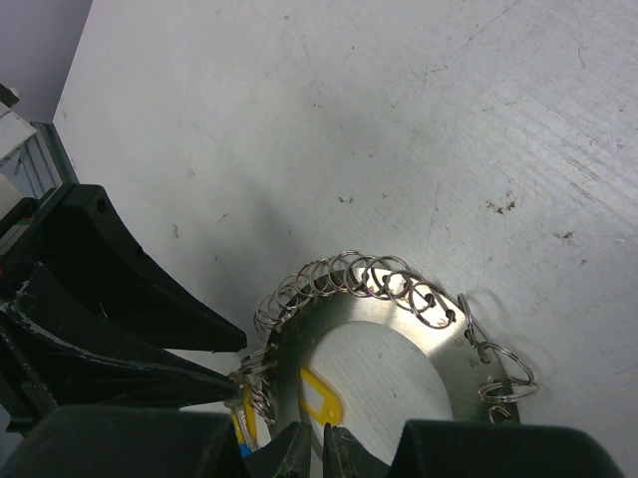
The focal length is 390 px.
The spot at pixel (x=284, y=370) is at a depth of 23 cm.
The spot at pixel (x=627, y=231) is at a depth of 13 cm.
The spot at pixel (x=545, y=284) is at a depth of 15 cm.
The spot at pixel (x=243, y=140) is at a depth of 25 cm.
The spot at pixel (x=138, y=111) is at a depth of 34 cm.
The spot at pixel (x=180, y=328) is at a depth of 20 cm.
